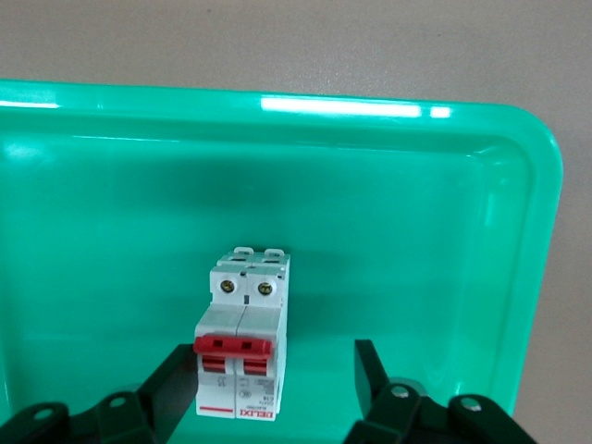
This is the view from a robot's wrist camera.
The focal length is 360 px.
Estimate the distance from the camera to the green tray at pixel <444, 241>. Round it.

Roughly 21 centimetres.

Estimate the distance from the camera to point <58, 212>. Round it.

Roughly 20 centimetres.

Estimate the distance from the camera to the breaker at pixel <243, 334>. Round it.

Roughly 15 centimetres.

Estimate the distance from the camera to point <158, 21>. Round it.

Roughly 18 centimetres.

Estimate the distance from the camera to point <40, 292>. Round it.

Roughly 21 centimetres.

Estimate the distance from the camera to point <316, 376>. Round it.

Roughly 23 centimetres.

